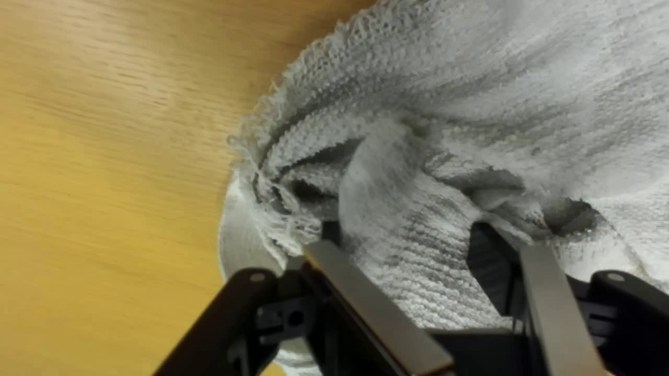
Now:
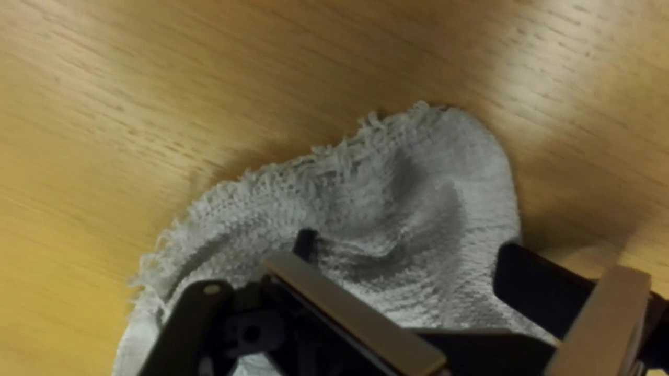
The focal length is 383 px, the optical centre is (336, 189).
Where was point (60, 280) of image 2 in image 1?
[156, 195]
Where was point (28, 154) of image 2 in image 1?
[103, 70]
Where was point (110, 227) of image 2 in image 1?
[186, 129]
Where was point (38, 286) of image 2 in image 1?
[140, 206]
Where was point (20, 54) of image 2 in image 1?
out of view
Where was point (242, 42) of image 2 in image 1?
out of view
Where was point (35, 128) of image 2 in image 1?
[103, 40]
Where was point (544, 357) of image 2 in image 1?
on the gripper
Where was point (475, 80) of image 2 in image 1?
out of view
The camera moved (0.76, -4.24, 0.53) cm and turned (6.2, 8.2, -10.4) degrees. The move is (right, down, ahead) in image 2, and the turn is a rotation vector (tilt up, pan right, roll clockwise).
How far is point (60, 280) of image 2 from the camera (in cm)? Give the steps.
In image 1: (156, 195)
Lens distortion: small
With the camera's turn undone = (156, 195) rotated by (-6.2, -8.2, 10.4) degrees = (81, 198)
Disparity in y = 198 - 280 = -82 px
Pixels from centre = 198 - 189 = 9 px
Depth = (focal length × move down - pixels from centre × move ahead) / disparity = (383 × (-4.24) - 9 × 0.53) / (-82) = (-1623.92 - 4.77) / (-82) = -1628.69 / (-82) = 19.9 cm
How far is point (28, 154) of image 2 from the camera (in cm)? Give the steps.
In image 1: (103, 70)
Lens distortion: small
With the camera's turn undone = (103, 70) rotated by (-6.2, -8.2, 10.4) degrees = (55, 57)
Disparity in y = 57 - 154 = -97 px
Pixels from centre = 57 - 189 = -132 px
Depth = (focal length × move down - pixels from centre × move ahead) / disparity = (383 × (-4.24) - (-132) × 0.53) / (-97) = (-1623.92 - (-69.96)) / (-97) = -1553.96 / (-97) = 16.0 cm
